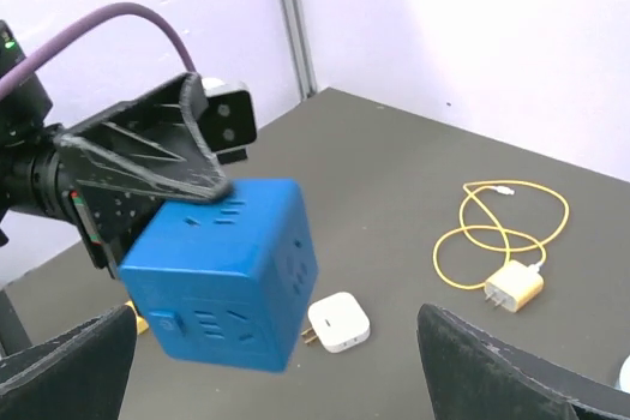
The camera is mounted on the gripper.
<question>teleop here, will the blue cube socket fit between the pads at 0.14 metres open?</question>
<answer>Yes</answer>
<question>Distance of the blue cube socket from the lens?</question>
<answer>0.166 metres</answer>
